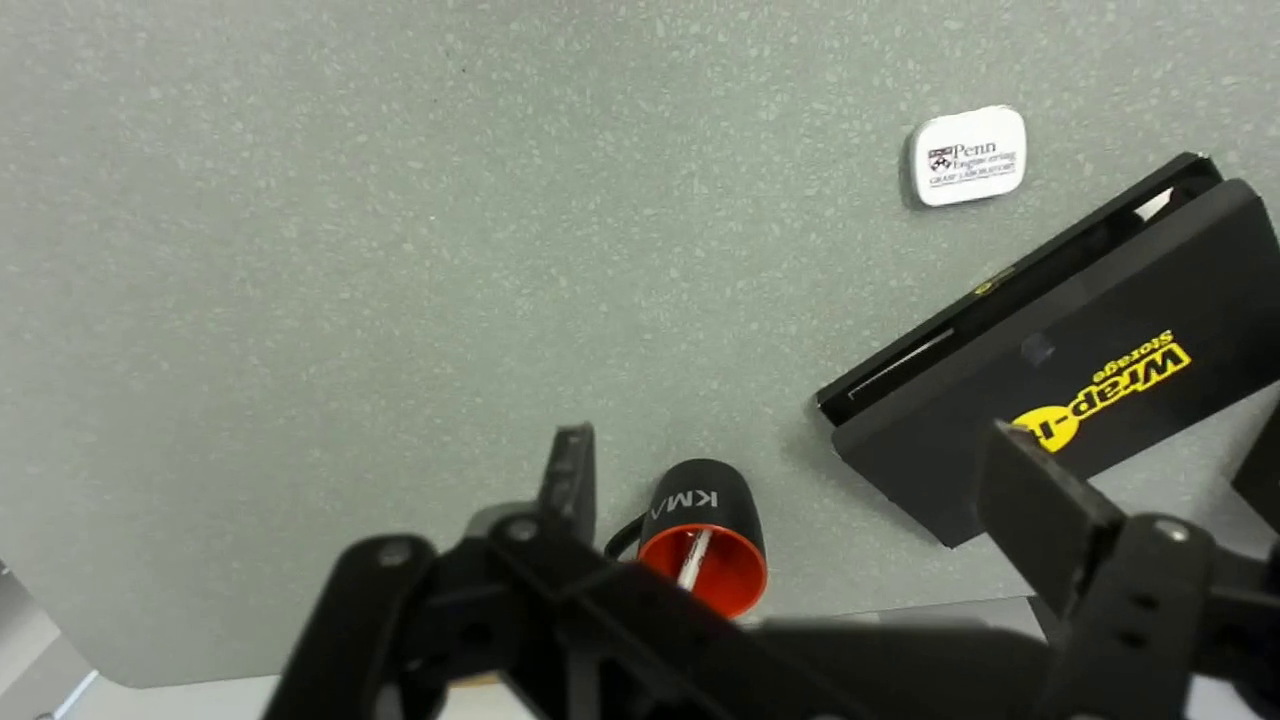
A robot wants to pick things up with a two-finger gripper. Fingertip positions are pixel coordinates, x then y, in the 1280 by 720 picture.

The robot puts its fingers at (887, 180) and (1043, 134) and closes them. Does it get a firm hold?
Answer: Yes

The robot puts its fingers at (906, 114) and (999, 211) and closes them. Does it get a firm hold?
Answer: Yes

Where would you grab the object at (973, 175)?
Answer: [[961, 97], [965, 211]]

